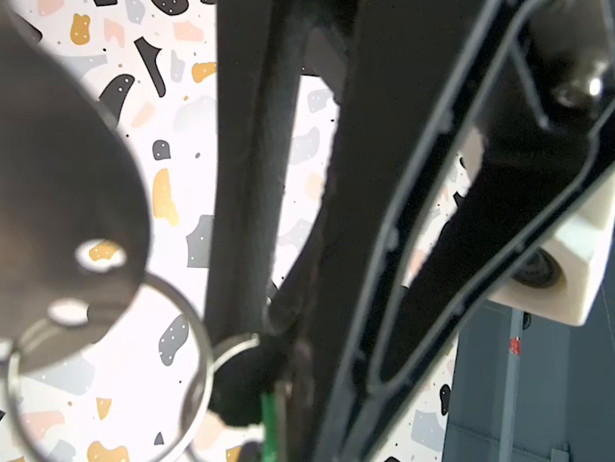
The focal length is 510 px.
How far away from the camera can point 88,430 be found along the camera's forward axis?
0.501 m

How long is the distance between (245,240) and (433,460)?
75.8 cm

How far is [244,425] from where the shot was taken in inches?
3.42

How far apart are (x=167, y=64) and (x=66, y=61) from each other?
10.5cm

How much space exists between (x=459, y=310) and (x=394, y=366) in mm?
15

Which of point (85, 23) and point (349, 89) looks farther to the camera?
point (85, 23)

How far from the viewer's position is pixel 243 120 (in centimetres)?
7.6

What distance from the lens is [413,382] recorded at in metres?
0.087

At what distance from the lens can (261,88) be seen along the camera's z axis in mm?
75

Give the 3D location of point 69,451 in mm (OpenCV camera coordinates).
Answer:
(-226, 192, 492)

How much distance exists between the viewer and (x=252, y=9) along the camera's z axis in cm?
7.5

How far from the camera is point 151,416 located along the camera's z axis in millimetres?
535

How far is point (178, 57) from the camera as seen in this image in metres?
0.554

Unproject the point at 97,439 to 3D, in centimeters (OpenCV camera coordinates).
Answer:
(-20.5, 18.7, 50.6)

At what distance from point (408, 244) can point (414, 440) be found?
72.7 centimetres
